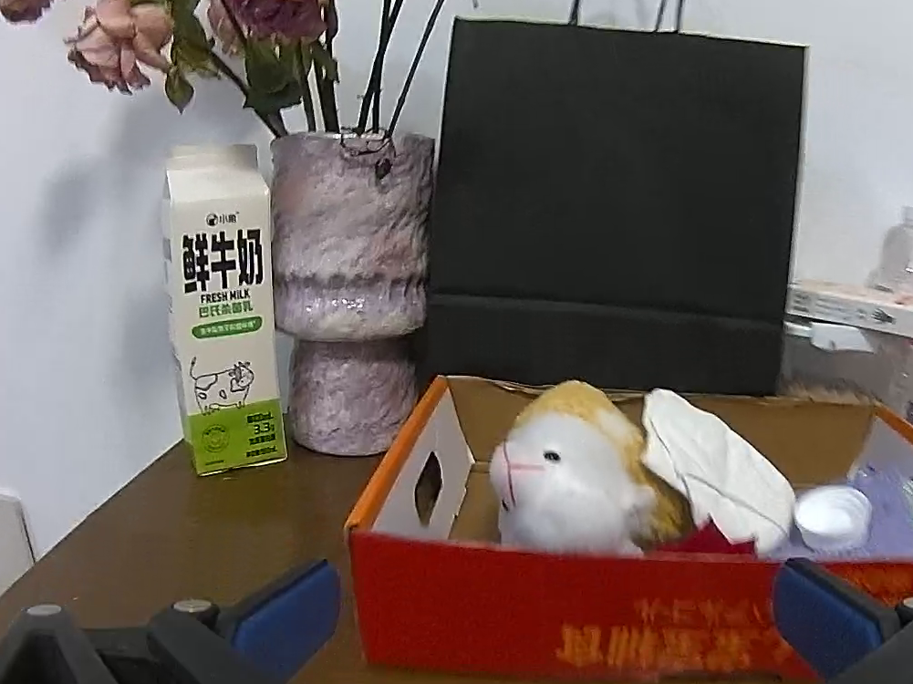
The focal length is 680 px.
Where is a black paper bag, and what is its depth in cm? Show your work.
Location: (614, 222)
Opposite edges: (435, 194), (792, 224)
Size in the image = √((792 − 435)² + (224 − 194)²) = 358 px
Real size ≈ 24.9 cm
Distance = focal length × real size ÷ size in the image = 680 × 24.9 ÷ 358 = 47.3 cm
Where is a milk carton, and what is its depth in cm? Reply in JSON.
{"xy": [219, 206], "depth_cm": 40.6}
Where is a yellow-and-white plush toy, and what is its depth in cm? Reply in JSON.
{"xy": [573, 486], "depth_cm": 25.8}
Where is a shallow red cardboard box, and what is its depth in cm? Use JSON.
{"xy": [451, 601], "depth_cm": 26.6}
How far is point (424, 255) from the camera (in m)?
0.48
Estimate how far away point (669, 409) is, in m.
0.34
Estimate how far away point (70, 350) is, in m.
0.60
